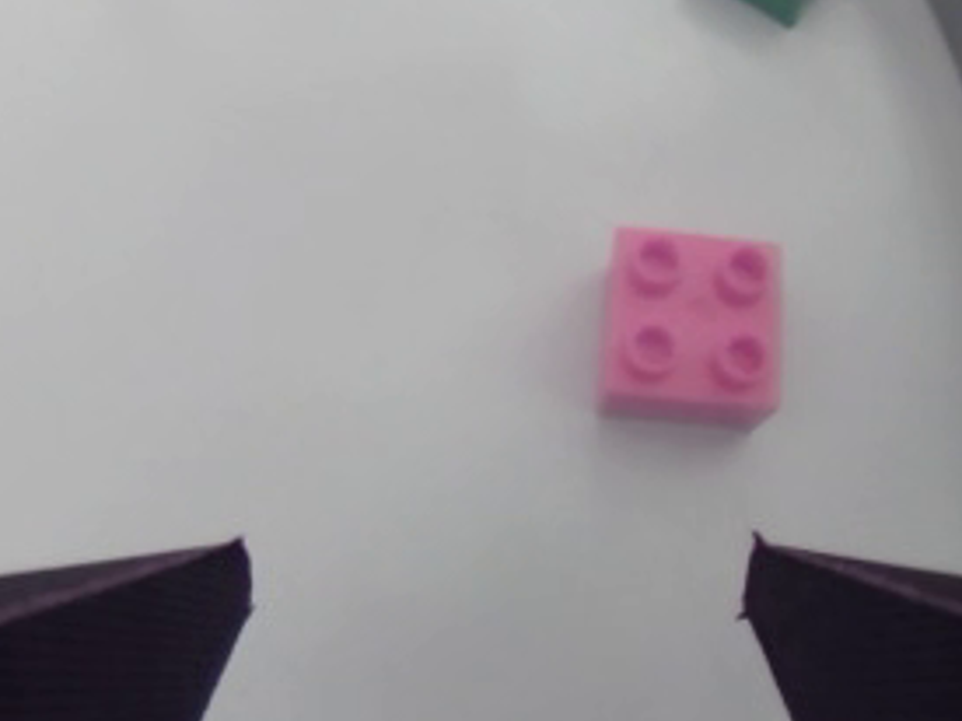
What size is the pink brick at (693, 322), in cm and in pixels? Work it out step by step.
True span: about 3.3 cm
Endpoints: (684, 417), (702, 236)
Apparent span = sqrt((702 - 684)^2 + (417 - 236)^2) = 182 px
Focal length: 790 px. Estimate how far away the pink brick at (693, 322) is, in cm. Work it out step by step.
Distance from the camera = focal length * true span / apparent span = 790 * 3.3 / 182 = 14.3 cm
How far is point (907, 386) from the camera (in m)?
0.15
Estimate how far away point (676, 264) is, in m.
0.14
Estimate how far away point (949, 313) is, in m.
0.15
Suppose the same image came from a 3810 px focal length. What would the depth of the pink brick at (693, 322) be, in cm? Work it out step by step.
Distance from the camera = focal length * true span / apparent span = 3810 * 3.3 / 182 = 69.1 cm
